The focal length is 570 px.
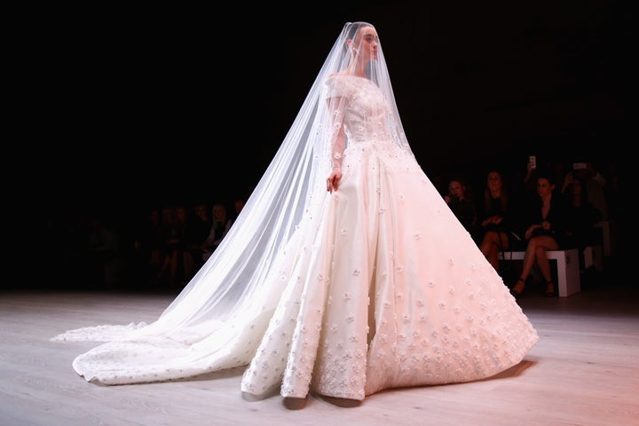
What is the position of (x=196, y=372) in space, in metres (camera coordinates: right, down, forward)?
(-0.48, 0.62, 2.22)

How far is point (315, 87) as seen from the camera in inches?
101

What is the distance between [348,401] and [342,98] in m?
1.14

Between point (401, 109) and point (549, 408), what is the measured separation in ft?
17.0

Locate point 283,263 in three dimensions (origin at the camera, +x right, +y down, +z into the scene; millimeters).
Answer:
(-140, 196, 2230)

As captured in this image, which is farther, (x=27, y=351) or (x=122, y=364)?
(x=27, y=351)

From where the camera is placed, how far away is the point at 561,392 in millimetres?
1832

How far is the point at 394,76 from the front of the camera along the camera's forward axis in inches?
254

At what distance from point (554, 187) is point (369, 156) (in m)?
3.02

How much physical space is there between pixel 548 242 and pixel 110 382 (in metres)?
3.45

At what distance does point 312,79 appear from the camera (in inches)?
278

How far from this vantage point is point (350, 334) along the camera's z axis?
6.02ft

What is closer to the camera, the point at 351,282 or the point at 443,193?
the point at 351,282

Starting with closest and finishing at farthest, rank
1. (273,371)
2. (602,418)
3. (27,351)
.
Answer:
(602,418) < (273,371) < (27,351)

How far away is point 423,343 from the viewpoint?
1936mm

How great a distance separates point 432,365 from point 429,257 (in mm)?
385

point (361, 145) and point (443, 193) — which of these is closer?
point (361, 145)

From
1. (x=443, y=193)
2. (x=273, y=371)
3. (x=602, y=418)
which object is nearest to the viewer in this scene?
(x=602, y=418)

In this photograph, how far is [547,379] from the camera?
2.01 metres

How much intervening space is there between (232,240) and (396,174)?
3.26 feet

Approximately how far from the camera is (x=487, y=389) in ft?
6.23

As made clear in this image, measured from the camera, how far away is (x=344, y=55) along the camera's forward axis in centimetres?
244

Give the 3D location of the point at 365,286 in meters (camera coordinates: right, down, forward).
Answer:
(0.15, 0.25, 1.91)
